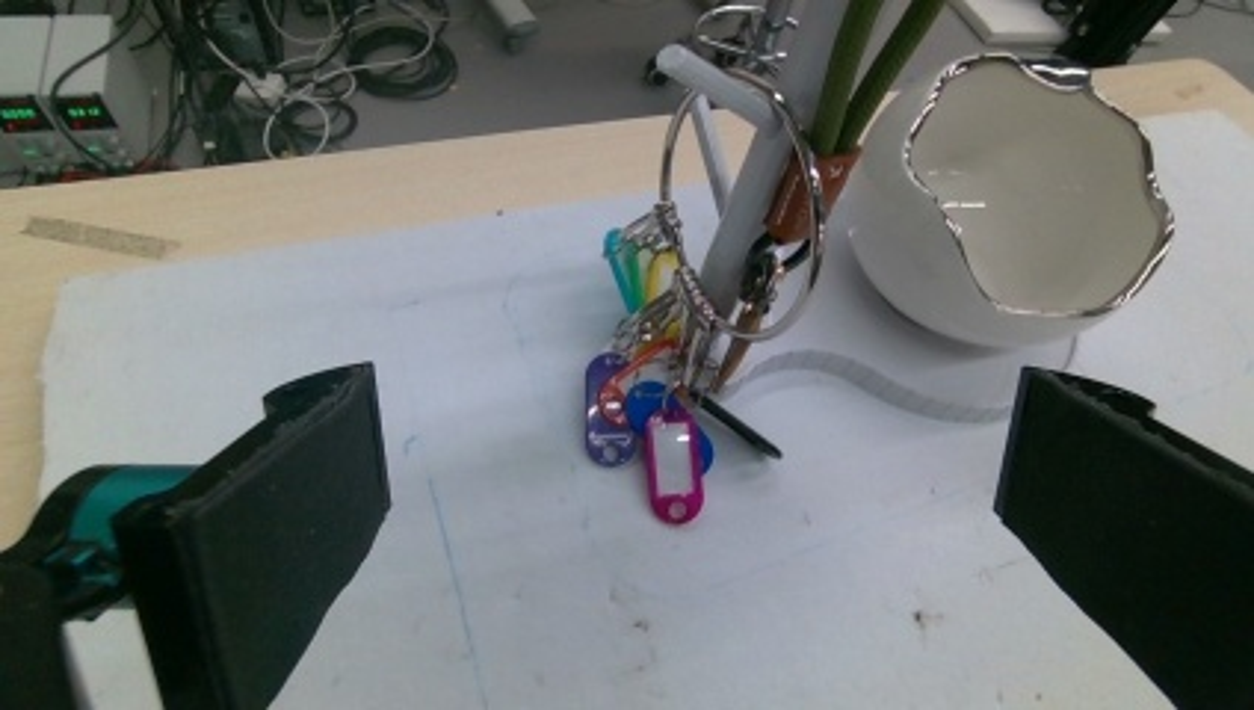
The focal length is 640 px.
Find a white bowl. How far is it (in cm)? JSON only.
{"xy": [1018, 193], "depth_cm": 32.8}
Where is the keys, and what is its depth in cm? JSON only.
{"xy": [661, 424], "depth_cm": 26.6}
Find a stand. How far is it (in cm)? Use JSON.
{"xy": [746, 193], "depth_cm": 21.7}
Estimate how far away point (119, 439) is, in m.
0.24
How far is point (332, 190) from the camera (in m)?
0.35
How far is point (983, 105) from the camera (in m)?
0.29
